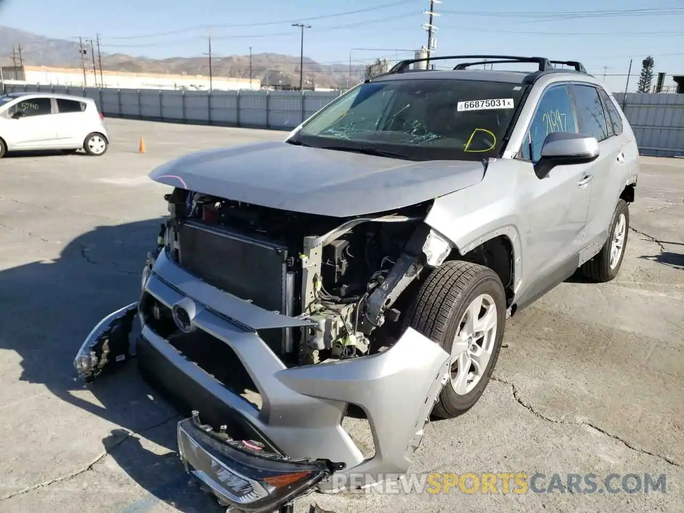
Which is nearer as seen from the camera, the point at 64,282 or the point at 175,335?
the point at 175,335

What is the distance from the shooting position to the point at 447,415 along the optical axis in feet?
9.96

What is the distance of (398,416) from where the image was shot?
2.41 metres

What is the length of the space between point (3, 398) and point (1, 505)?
100cm

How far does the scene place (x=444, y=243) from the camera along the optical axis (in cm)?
275

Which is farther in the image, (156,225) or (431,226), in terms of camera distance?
(156,225)

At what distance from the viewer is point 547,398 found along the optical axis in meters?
3.44

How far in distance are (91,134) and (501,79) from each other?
13.8 metres

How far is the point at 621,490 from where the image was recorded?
2.66m

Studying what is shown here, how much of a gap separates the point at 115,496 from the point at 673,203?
10923 millimetres

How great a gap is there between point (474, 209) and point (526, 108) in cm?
112

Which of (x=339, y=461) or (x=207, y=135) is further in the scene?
(x=207, y=135)

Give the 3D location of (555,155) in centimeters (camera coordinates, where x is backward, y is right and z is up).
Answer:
(-333, 127, 60)

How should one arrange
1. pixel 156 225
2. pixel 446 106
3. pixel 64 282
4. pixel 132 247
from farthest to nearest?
pixel 156 225 → pixel 132 247 → pixel 64 282 → pixel 446 106

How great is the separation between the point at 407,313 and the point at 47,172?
11634 millimetres

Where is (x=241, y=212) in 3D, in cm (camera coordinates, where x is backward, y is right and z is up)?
(-307, -55, 24)

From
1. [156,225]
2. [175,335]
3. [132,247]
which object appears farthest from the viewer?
[156,225]

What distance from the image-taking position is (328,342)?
2570mm

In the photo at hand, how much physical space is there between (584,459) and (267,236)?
198 cm

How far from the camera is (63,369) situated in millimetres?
3621

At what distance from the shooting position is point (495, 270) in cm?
348

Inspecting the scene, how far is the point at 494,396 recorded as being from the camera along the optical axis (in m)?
3.45

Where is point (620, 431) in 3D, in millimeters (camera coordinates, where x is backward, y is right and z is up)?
(-3115, 1549, -975)
